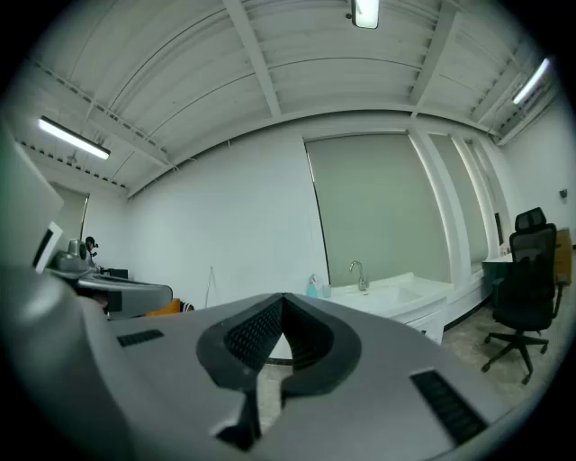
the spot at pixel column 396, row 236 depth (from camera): 116.2 cm.
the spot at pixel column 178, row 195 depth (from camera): 164.1 cm.
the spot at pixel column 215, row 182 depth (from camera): 150.8 cm.
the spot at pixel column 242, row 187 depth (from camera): 140.5 cm.
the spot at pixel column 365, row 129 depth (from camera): 132.5 cm.
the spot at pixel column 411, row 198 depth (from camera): 117.2 cm.
